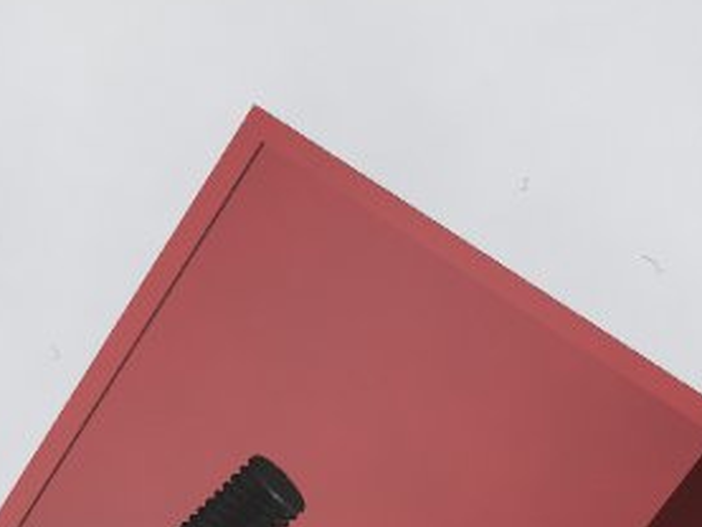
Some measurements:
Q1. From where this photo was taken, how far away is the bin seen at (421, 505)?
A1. 8.7 inches

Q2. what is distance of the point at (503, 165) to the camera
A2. 8.4 inches

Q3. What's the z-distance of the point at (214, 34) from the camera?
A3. 8.1 inches

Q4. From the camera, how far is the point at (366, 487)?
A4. 8.6 inches

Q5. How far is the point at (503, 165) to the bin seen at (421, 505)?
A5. 3.1 inches

